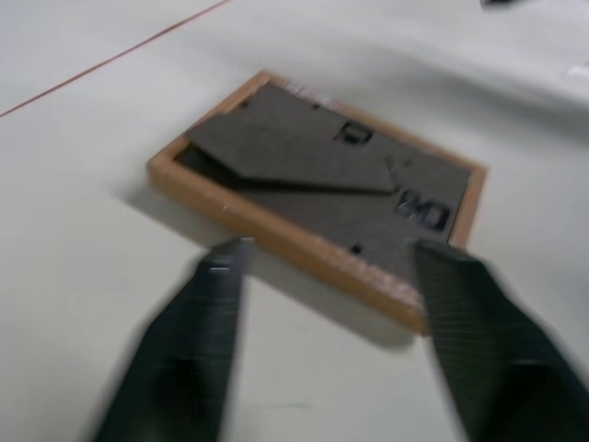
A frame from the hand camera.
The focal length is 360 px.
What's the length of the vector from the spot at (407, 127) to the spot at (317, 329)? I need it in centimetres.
18.4

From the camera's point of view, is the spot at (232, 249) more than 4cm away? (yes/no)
Yes

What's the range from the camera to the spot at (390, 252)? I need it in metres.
0.177

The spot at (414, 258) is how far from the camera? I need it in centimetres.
10.4

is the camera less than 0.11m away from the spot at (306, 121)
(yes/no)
No

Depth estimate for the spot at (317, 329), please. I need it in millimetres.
173

